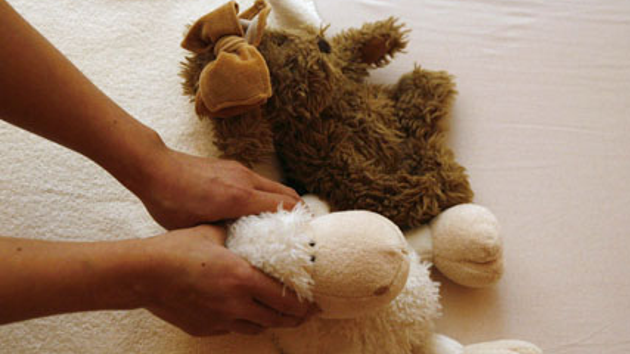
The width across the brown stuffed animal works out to 16.6 centimeters.
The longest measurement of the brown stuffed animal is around 28.2 centimeters.
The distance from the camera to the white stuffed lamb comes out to 52.3 centimeters.
